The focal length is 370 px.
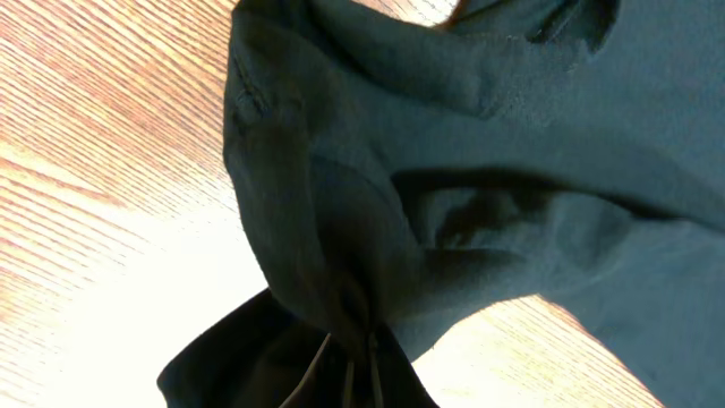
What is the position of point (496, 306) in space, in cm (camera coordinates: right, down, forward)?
(8.6, 6.6, 23.8)

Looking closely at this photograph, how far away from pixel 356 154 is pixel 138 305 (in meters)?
0.174

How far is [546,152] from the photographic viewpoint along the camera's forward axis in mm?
201

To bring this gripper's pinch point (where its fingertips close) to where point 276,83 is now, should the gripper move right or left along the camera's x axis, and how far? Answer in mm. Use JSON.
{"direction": "left", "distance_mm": 39}

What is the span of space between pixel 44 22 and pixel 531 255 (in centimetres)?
27.9

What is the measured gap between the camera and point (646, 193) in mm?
212

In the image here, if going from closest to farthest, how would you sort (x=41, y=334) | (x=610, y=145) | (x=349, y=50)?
(x=349, y=50), (x=610, y=145), (x=41, y=334)

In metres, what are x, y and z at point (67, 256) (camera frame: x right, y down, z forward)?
(-0.180, 0.032, 0.222)

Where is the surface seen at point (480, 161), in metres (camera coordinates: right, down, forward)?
(0.064, -0.024, 0.200)

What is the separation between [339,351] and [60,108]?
0.696 ft

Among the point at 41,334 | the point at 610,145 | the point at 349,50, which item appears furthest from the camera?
the point at 41,334

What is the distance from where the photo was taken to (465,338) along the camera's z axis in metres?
0.246

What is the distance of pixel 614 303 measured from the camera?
0.237 m

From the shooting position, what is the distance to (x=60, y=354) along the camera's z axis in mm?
246

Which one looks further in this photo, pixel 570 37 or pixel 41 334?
pixel 41 334

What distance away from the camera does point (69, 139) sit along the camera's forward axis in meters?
0.198

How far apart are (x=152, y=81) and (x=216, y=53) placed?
0.122 ft

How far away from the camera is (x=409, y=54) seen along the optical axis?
175 mm

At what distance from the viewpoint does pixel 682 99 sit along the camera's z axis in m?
0.196

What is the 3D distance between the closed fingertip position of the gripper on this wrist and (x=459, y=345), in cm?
17.8

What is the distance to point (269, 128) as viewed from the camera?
0.543 ft

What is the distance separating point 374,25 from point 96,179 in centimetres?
17.4

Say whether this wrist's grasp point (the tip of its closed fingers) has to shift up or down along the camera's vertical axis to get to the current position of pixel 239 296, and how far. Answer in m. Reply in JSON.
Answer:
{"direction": "down", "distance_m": 0.024}

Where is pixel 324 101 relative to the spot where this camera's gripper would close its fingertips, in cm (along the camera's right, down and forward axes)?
(-1.8, -8.3, 8.1)

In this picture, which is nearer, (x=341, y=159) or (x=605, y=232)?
(x=341, y=159)

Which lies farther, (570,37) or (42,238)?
(42,238)

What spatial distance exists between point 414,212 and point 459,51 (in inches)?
3.29
